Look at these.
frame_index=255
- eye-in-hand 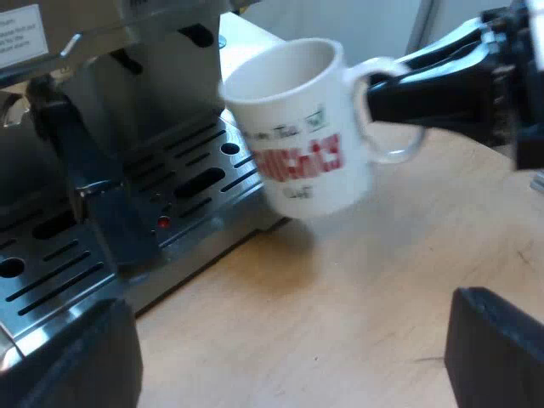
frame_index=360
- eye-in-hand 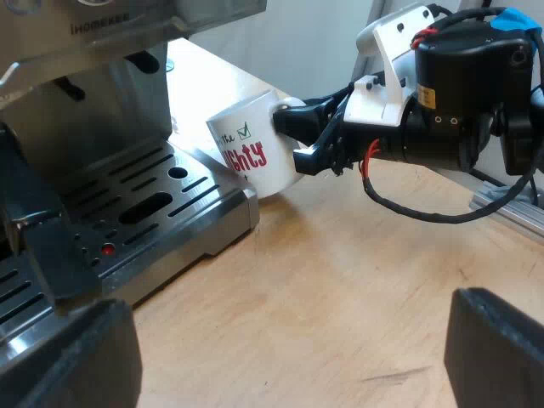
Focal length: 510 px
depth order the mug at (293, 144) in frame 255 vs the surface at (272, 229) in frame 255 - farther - the surface at (272, 229) in frame 255
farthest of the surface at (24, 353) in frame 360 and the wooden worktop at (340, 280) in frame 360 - the wooden worktop at (340, 280) in frame 360
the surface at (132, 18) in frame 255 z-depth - 274 mm
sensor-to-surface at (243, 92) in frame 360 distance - 742 mm
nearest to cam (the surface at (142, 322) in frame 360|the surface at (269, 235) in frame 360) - the surface at (142, 322) in frame 360
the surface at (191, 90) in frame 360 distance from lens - 722 mm
